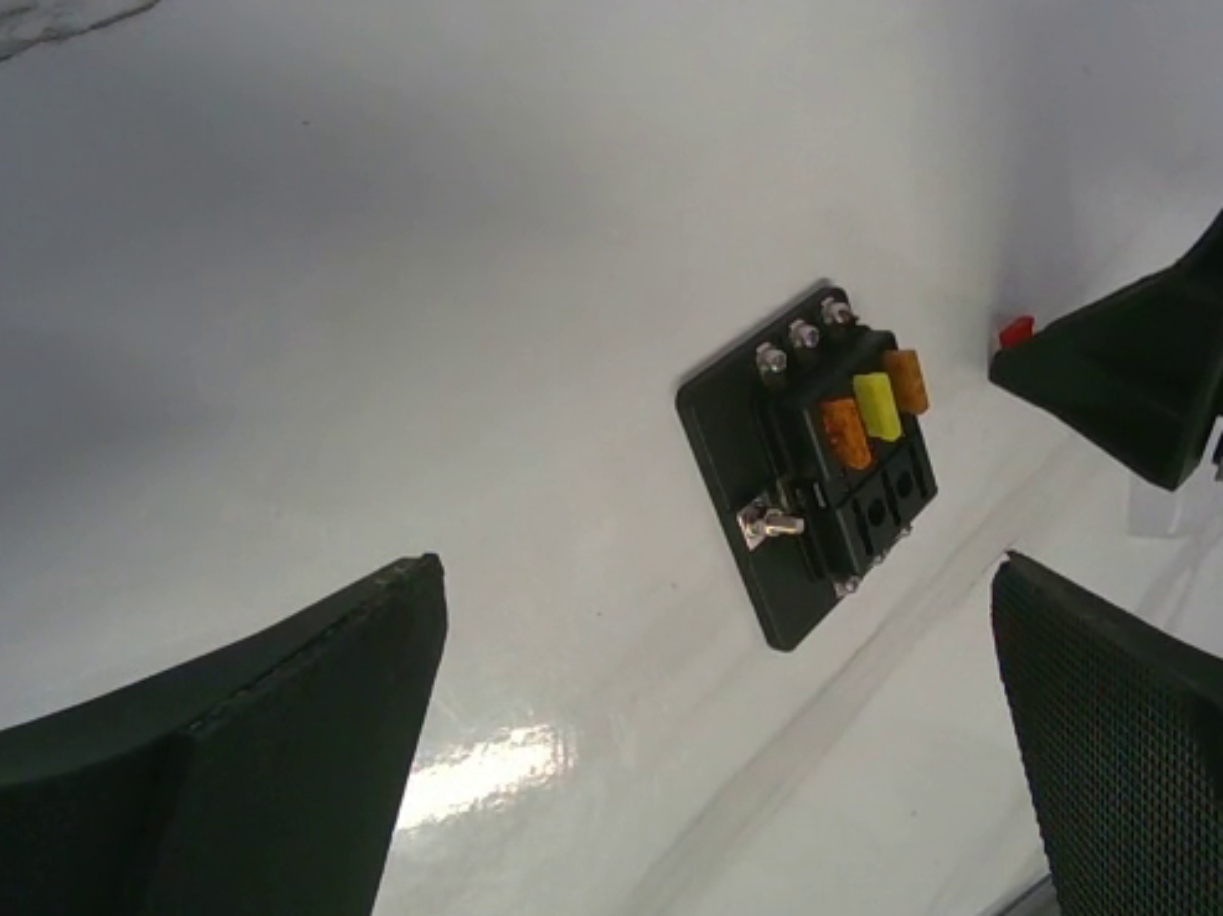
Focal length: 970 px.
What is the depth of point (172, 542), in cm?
16.9
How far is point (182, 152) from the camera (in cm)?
16.6
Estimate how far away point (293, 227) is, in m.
0.179
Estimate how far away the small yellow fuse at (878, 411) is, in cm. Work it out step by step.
True size ≈ 1.9 cm
Opposite edges: (870, 375), (885, 440)
Apparent size = √((885 − 870)² + (440 − 375)²) = 67 px
Distance from the camera = focal length × true size ÷ apparent size = 970 × 1.9 ÷ 67 = 27.5 cm
